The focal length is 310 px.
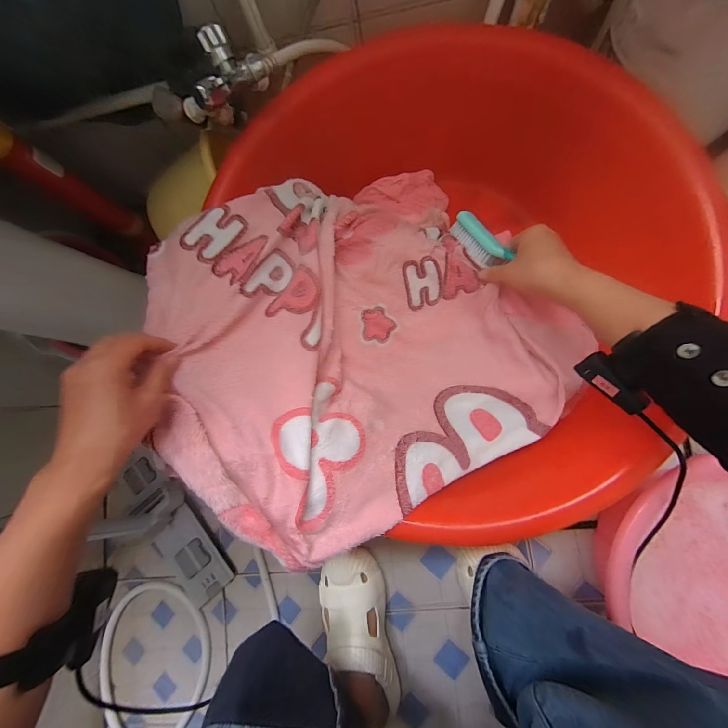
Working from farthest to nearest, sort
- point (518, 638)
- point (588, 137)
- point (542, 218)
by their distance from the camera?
point (542, 218)
point (588, 137)
point (518, 638)

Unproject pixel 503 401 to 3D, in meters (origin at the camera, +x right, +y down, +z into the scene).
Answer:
(0.194, 0.052, 0.433)

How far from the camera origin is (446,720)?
1.619 feet

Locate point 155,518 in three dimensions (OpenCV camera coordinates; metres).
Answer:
(-0.453, 0.335, 0.675)

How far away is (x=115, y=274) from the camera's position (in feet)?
2.19

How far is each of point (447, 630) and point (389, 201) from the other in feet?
2.45

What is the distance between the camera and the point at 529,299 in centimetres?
43.1

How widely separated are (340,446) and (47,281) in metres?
0.66

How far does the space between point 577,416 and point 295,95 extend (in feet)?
1.86

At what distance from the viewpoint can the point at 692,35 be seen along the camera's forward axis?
1.036ft

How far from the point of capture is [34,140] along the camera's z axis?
494 millimetres

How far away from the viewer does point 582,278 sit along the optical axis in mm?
317

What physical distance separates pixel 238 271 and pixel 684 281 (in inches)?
21.35

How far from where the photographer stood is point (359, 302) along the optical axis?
0.45 metres

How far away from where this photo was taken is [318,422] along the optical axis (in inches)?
14.72

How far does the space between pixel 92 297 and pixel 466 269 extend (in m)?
0.74

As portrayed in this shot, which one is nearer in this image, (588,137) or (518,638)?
(518,638)

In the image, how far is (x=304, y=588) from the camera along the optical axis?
68.8 centimetres

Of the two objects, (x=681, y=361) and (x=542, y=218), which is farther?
(x=542, y=218)

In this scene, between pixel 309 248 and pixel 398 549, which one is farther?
pixel 398 549

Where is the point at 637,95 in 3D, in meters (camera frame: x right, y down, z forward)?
(0.316, -0.311, 0.359)

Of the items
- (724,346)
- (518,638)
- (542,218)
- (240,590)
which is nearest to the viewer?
(724,346)

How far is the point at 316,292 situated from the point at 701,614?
70.5cm
